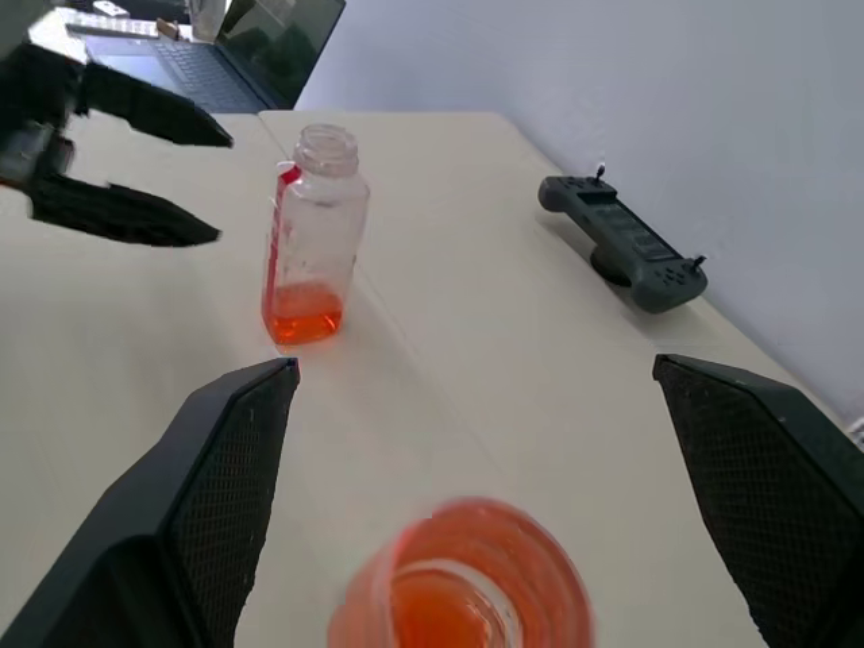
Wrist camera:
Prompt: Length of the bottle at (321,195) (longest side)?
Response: I'd guess 15.7 centimetres.

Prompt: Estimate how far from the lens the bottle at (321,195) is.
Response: Close to 31.7 centimetres.

